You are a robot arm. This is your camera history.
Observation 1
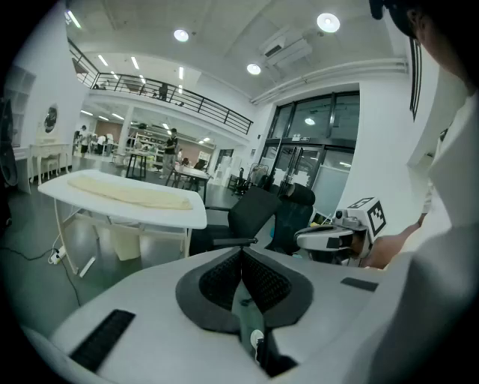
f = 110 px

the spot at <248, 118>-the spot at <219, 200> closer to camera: spot at <219, 200>
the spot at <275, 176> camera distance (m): 4.1
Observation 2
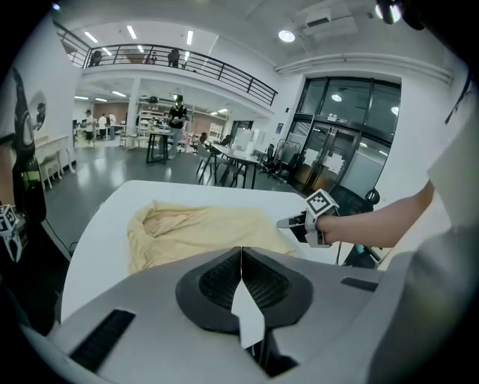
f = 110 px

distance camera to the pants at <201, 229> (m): 0.3
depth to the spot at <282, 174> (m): 4.4
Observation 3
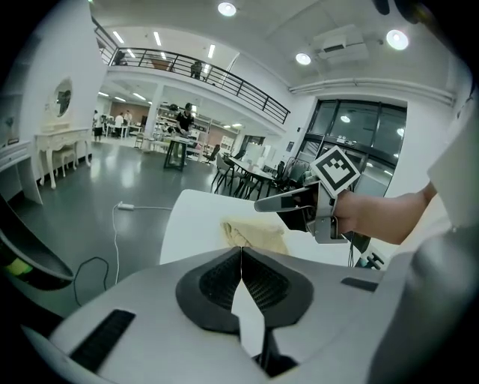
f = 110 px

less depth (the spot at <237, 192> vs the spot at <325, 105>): spot at <237, 192>
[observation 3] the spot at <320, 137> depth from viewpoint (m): 3.6
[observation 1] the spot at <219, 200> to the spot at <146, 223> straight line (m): 3.2
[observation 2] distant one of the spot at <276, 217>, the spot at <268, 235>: spot at <276, 217>
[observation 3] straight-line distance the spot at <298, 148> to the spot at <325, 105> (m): 2.4
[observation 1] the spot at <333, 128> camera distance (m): 2.5
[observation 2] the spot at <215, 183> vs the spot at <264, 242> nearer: spot at <264, 242>
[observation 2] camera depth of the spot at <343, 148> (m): 2.6
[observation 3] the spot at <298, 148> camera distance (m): 4.5
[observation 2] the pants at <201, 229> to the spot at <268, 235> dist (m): 0.2
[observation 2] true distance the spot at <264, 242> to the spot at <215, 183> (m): 2.1
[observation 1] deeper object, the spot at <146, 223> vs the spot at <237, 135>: spot at <237, 135>
